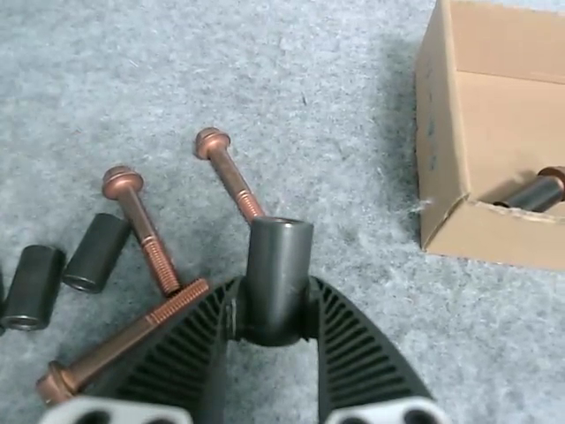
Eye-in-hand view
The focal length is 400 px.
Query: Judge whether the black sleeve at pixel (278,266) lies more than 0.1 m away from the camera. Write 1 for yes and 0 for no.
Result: 1
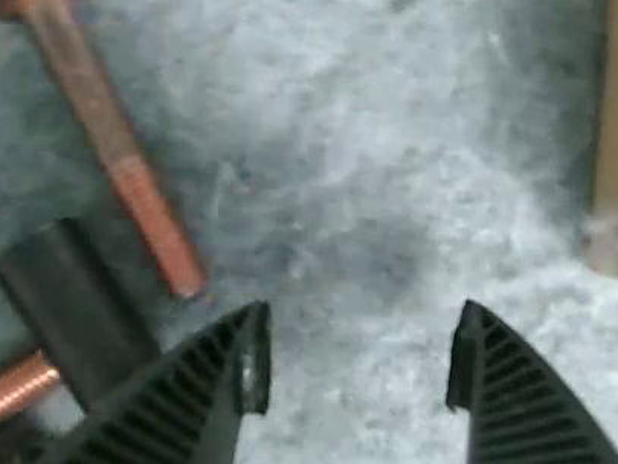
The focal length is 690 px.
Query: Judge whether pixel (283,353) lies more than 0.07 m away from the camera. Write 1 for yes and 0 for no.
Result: 1
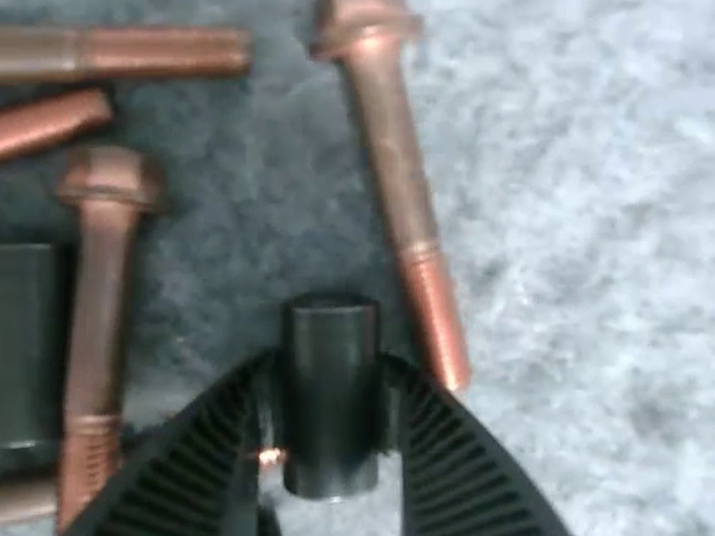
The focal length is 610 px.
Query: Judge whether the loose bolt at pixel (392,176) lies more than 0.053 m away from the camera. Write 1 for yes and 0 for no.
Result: 1
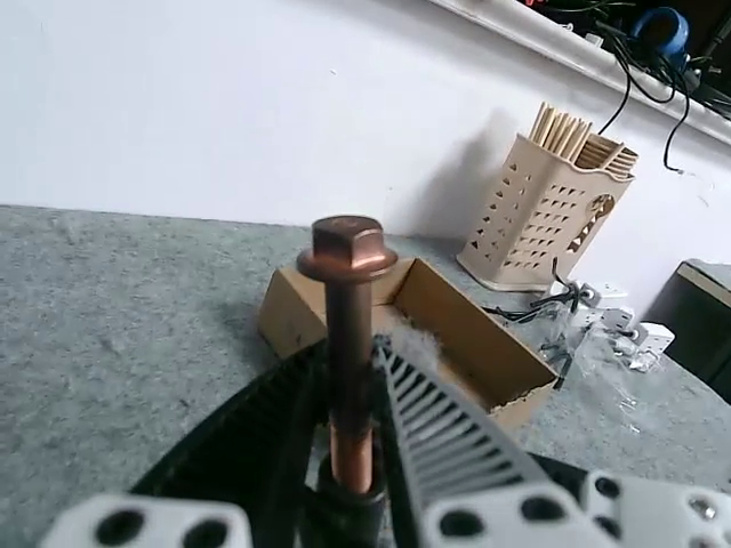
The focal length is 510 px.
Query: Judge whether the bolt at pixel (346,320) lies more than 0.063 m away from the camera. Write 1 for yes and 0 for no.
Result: 1
